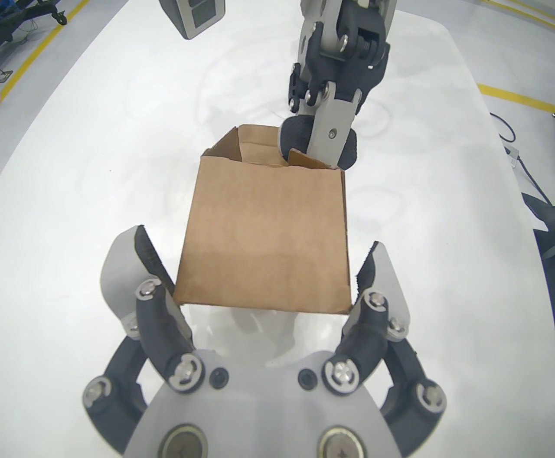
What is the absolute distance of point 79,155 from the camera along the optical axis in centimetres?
20.9

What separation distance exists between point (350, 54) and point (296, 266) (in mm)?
109

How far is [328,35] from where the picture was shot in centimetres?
10.3

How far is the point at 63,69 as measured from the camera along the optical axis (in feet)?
3.902

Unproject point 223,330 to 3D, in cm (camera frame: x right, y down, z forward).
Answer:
(-3.2, 7.6, 16.0)

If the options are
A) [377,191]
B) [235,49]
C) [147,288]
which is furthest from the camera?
[235,49]

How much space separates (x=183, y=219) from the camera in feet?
0.625

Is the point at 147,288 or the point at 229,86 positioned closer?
the point at 147,288

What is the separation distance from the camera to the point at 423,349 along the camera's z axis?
16.2cm

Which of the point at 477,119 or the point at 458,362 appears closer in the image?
the point at 458,362

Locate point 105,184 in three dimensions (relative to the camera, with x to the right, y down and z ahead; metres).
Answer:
(-0.158, -0.048, 0.199)

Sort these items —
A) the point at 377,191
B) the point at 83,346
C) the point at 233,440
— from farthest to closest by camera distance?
the point at 377,191 → the point at 83,346 → the point at 233,440

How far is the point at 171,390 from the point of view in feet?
0.180

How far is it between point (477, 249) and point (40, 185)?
1.470 ft

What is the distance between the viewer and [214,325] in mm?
161

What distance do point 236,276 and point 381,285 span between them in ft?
0.215

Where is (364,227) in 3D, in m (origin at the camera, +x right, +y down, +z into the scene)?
(0.095, -0.005, 0.198)

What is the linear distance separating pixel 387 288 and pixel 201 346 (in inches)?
5.38

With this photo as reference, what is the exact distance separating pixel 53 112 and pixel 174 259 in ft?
0.821

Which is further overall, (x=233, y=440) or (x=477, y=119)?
(x=477, y=119)

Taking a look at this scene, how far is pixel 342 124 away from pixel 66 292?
0.245m

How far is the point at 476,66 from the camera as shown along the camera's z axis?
126.5cm

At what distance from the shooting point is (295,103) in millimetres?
148
